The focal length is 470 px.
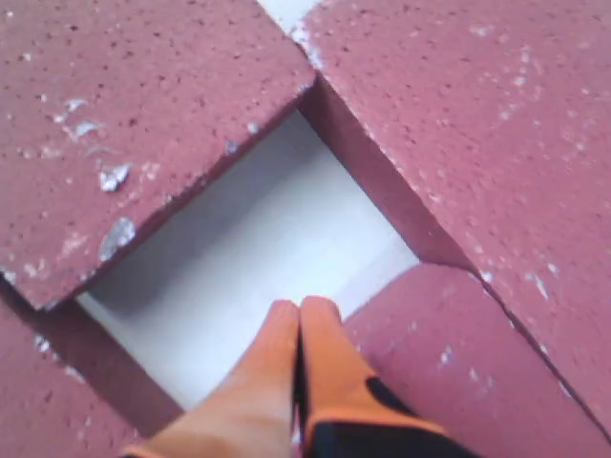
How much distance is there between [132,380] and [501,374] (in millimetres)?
139

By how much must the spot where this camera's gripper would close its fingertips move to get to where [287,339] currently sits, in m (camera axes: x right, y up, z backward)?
(-0.003, 0.006, 0.027)

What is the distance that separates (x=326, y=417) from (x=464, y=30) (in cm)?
15.3

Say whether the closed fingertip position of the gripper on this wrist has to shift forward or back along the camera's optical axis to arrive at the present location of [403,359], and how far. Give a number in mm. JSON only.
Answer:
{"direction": "forward", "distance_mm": 49}

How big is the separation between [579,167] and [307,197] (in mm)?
108

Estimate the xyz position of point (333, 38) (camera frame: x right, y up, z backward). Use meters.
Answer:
(0.010, 0.060, -0.166)

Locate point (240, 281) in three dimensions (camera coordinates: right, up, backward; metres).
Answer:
(-0.028, -0.031, -0.205)

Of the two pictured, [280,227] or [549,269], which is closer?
[549,269]

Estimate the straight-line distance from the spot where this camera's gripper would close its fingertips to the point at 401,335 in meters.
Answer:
0.06

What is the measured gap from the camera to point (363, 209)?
21.6cm

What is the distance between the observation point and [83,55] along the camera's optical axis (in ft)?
0.49

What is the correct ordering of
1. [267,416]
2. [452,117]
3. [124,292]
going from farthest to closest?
[124,292] > [452,117] > [267,416]

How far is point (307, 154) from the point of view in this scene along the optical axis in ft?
0.69

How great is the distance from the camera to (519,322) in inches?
6.95

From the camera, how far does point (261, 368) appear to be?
0.08 m

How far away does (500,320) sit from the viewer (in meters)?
0.18

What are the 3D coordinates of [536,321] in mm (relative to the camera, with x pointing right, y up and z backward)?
(86, -42, -177)

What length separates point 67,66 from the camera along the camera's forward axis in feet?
0.49

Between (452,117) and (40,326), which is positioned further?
(452,117)

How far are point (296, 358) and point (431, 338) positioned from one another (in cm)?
9.5

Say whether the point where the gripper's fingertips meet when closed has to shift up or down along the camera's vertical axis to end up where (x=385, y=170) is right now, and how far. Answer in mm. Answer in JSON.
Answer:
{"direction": "up", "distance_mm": 47}

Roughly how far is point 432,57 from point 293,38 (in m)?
0.05

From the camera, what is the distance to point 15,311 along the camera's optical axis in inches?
5.81

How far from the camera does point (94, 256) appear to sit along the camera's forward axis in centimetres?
15.0

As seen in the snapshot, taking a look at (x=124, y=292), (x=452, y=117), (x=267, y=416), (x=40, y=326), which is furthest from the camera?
(x=124, y=292)

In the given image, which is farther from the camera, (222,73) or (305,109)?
(305,109)

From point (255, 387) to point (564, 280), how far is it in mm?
148
